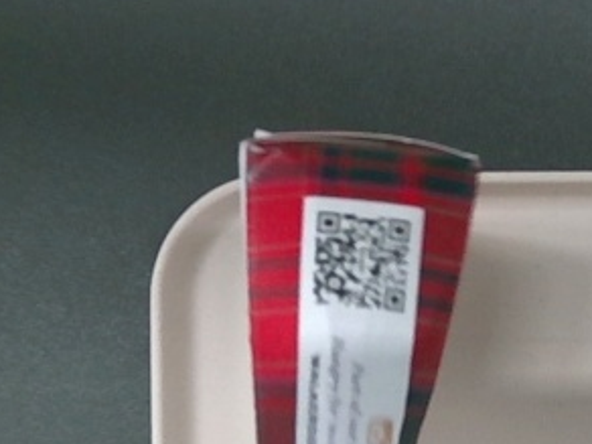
measured distance the spot at pixel (191, 205) to the red cookie box at pixel (347, 325): 0.128 metres
more distant: the red cookie box at pixel (347, 325) or the spot at pixel (21, 106): the spot at pixel (21, 106)
camera-to-spot at pixel (114, 374) distance: 0.233 metres
depth reading for the spot at pixel (5, 106): 0.247 metres
spatial distance the spot at pixel (540, 355) to the spot at pixel (21, 106): 0.169 metres
